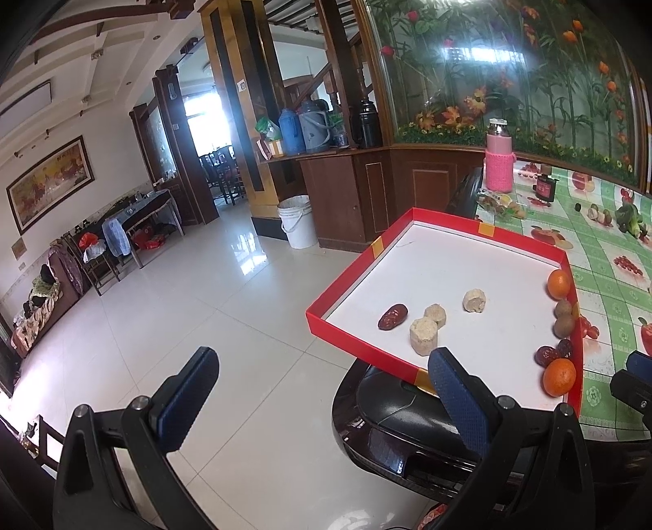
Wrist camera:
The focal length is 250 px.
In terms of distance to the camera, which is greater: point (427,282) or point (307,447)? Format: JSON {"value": "point (307,447)"}
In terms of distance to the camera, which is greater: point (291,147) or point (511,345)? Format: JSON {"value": "point (291,147)"}
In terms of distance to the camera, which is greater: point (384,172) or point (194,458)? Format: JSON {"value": "point (384,172)"}
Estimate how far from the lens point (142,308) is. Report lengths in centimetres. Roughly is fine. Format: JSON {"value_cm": 178}
